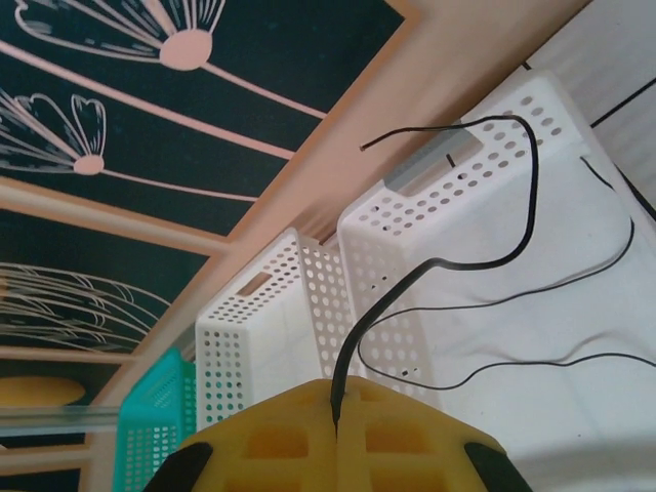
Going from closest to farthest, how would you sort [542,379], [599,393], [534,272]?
[599,393], [542,379], [534,272]

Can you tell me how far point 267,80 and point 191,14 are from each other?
0.076 m

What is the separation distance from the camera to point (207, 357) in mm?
563

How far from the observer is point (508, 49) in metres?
0.367

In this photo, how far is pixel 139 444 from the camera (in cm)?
68.0

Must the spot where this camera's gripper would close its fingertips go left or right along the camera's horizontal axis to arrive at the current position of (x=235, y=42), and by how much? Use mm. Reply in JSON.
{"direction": "left", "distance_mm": 74}

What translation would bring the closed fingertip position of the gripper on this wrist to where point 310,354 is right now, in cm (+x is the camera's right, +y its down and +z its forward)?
(-2.4, 9.3, 40.2)

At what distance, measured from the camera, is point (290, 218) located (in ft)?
1.625

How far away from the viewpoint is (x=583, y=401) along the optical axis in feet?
0.880

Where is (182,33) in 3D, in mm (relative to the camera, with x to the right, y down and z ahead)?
(-108, -162, 300)

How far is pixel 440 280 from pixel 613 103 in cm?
19.1

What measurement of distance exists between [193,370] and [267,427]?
0.547 metres

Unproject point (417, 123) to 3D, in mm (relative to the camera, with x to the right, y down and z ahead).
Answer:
(93, -130, 416)

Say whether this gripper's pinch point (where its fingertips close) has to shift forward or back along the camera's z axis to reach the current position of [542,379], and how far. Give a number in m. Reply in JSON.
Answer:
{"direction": "forward", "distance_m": 0.197}

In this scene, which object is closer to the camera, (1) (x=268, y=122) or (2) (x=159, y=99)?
(2) (x=159, y=99)

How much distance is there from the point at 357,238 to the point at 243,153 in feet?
0.465

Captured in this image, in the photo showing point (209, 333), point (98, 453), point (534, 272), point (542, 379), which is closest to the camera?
point (542, 379)

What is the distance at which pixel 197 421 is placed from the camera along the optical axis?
511 mm

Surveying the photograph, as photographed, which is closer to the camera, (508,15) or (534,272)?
(534,272)

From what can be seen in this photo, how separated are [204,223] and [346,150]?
0.186 m

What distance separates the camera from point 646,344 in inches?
9.80

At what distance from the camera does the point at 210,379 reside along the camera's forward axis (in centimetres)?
54.9

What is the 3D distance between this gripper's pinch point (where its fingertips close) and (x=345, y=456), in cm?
3.3

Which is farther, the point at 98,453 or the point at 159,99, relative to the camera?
the point at 98,453

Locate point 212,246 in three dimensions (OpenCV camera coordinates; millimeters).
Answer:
(-144, -5, 508)

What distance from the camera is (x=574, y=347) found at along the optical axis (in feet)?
0.915

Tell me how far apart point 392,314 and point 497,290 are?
0.301 feet
